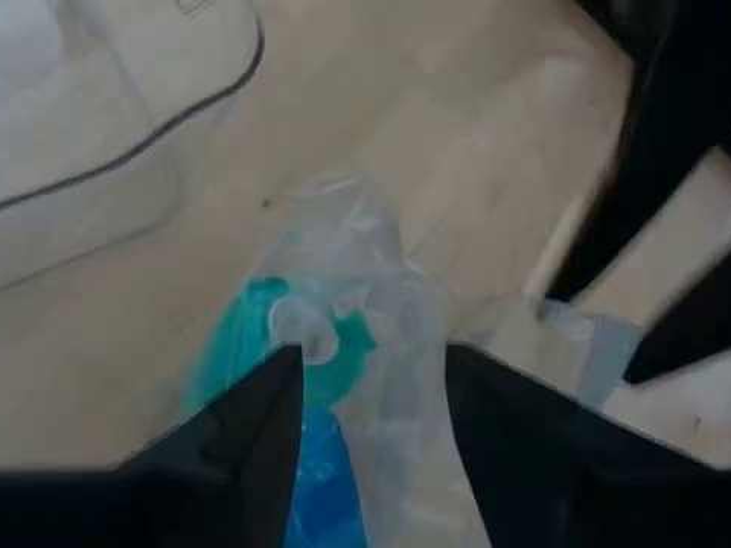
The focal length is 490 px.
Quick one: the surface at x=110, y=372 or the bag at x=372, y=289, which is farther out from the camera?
the bag at x=372, y=289
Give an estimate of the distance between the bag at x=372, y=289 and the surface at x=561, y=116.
0.221 m
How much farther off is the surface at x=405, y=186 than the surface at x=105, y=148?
0.070 m
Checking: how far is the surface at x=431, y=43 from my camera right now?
0.339 m
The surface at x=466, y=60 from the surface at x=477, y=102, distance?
0.035 m
